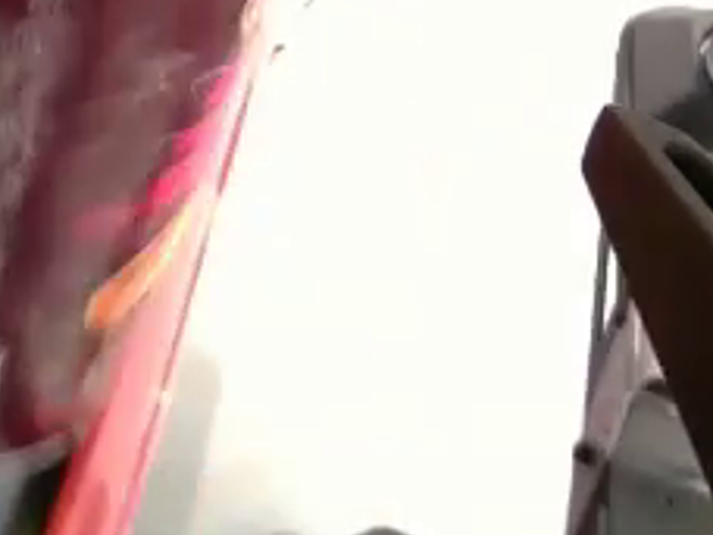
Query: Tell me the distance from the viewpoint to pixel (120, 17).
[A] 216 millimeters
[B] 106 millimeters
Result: [B] 106 millimeters
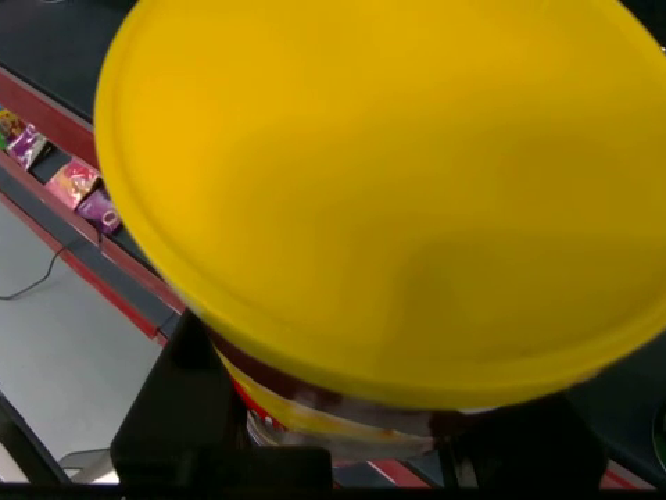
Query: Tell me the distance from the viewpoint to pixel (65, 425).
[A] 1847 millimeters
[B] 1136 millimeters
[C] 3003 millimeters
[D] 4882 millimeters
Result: [B] 1136 millimeters
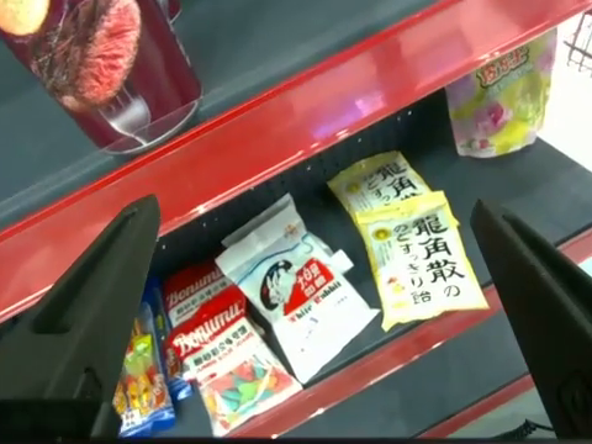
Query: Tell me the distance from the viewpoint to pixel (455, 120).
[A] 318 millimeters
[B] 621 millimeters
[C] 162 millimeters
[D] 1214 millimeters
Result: [B] 621 millimeters
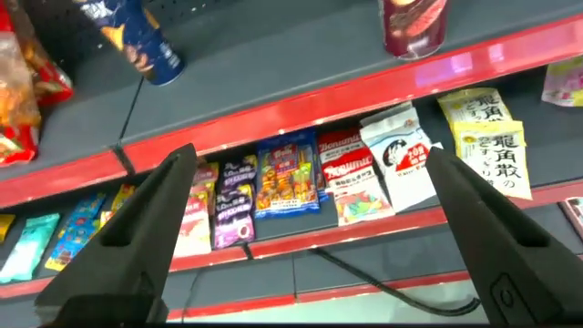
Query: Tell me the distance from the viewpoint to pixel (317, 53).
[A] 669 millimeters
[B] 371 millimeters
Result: [B] 371 millimeters
